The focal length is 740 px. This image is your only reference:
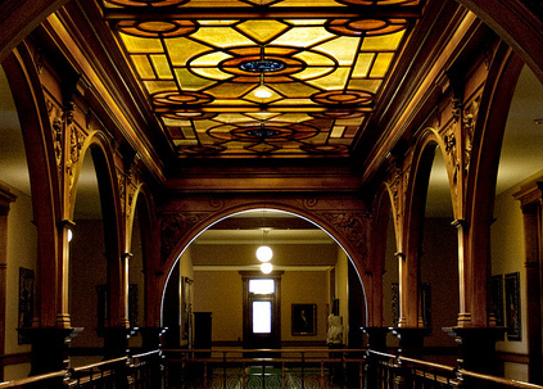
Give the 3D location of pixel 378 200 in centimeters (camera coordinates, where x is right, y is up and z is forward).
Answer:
(192, -12, 1337)

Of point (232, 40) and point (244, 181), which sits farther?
point (244, 181)

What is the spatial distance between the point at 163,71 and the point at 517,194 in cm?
710

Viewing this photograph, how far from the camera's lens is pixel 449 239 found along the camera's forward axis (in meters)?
17.5

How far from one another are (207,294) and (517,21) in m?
22.1

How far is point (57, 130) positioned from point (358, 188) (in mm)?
7619

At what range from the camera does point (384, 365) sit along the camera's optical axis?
36.9 feet

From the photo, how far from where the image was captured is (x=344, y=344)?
19.9m

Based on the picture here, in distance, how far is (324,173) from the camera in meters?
13.9

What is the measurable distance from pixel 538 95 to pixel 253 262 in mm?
16890

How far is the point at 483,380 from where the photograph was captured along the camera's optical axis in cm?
645

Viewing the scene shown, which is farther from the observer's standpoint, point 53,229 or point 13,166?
point 13,166

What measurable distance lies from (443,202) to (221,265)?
10262 millimetres

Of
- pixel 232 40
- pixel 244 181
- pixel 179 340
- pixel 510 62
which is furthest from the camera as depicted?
pixel 179 340

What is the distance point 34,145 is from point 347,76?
3837 mm

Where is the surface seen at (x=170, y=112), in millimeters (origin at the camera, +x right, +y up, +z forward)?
(-1418, 1147, 10370)

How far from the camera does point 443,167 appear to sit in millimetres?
12495

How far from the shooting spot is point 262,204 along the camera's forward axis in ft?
46.0

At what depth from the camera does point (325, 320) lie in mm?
25566

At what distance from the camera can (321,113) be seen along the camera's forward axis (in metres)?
10.5

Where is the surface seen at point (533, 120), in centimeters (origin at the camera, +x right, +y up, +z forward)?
(330, 94, 940)

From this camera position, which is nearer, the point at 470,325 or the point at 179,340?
the point at 470,325

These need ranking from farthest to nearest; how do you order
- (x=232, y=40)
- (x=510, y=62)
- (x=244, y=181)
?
(x=244, y=181) → (x=232, y=40) → (x=510, y=62)
